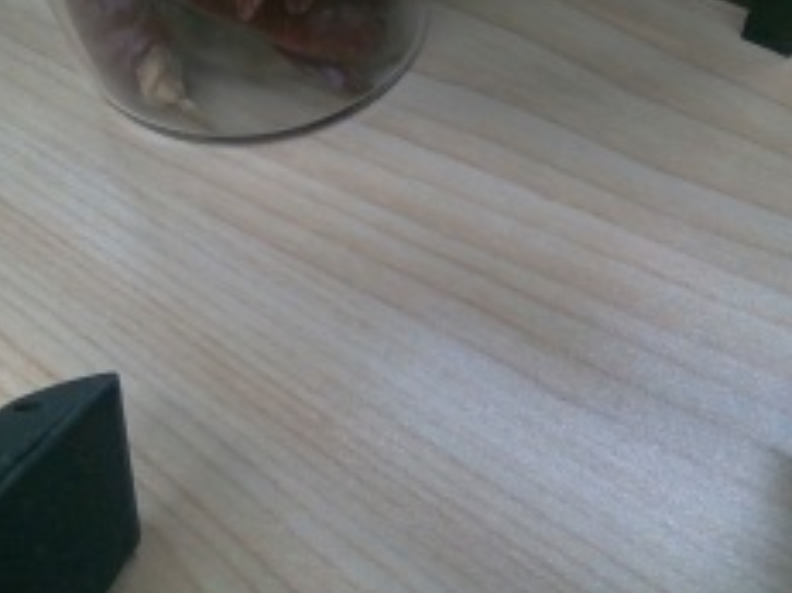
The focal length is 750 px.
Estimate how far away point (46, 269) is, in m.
0.114
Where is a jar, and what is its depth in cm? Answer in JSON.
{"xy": [241, 29], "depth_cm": 10.9}
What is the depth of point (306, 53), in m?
0.115
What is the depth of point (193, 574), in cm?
9.3
